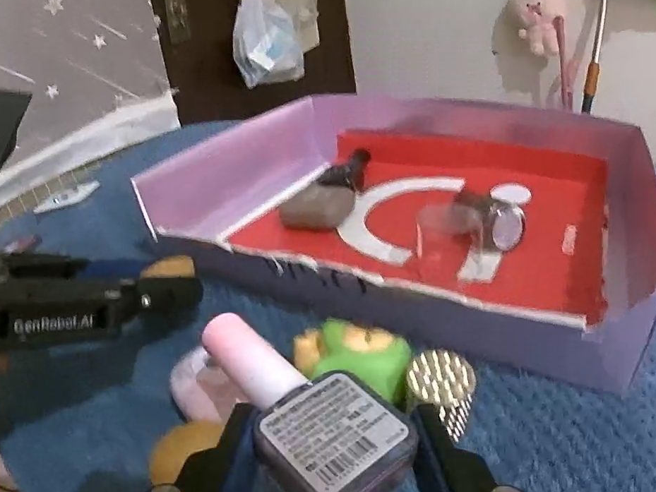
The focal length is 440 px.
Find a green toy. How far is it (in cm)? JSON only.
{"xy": [373, 355], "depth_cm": 16.5}
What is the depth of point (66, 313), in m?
0.141
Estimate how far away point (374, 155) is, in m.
0.396
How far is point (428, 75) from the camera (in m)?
1.311
